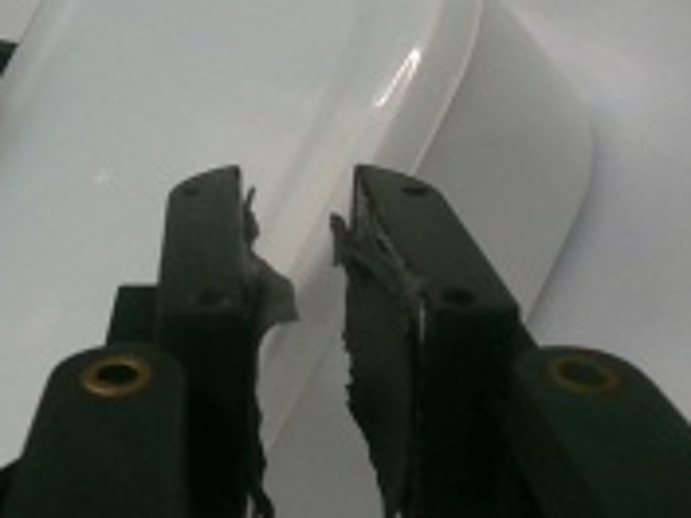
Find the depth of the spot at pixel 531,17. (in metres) That's 0.18 metres.
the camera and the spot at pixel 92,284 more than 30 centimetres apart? No
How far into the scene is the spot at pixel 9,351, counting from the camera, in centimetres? Somewhere near 15 centimetres.
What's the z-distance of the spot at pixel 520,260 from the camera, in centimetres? 15 centimetres from the camera.
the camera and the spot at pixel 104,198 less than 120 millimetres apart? No
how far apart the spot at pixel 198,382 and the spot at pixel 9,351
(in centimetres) About 9 centimetres apart.
